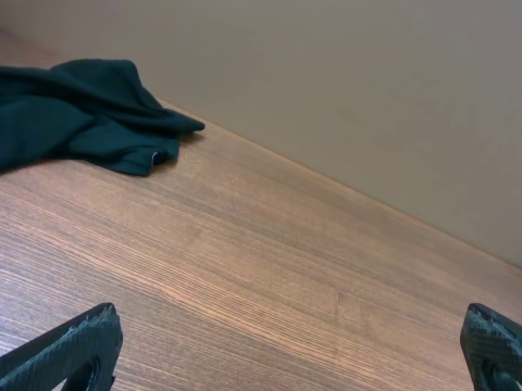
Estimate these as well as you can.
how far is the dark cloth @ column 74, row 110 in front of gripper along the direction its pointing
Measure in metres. 0.324
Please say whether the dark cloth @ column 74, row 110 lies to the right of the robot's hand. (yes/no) no
